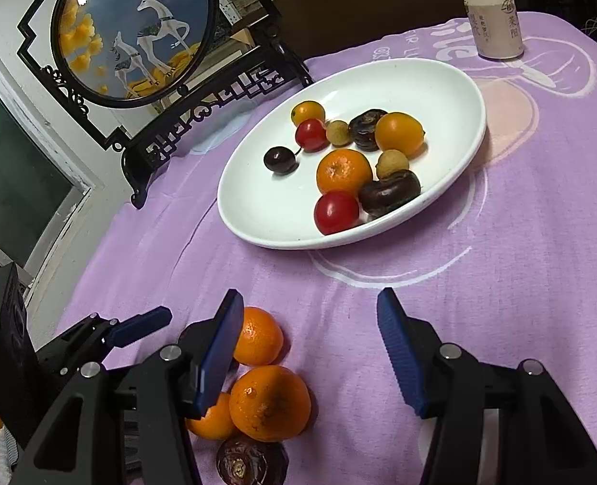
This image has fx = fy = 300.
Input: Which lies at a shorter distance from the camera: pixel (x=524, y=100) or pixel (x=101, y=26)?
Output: Pixel (x=524, y=100)
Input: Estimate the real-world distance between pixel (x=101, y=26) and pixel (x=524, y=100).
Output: 0.582 m
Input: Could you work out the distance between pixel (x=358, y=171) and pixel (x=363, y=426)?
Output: 0.156 m
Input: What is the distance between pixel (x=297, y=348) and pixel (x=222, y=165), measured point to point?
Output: 0.302 m
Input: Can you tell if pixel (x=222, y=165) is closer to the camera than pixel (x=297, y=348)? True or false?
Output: False
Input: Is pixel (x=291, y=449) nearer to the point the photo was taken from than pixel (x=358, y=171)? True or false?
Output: True
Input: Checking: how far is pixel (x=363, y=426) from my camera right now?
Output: 0.130 m
